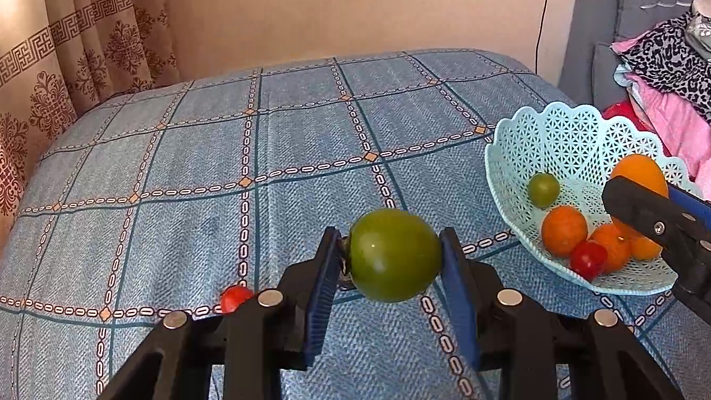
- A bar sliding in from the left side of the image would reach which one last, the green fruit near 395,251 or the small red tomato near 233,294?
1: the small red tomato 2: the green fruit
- 2
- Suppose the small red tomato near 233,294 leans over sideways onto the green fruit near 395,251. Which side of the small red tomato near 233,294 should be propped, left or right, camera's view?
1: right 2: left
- 1
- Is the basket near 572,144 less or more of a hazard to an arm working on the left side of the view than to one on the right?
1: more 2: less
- 2
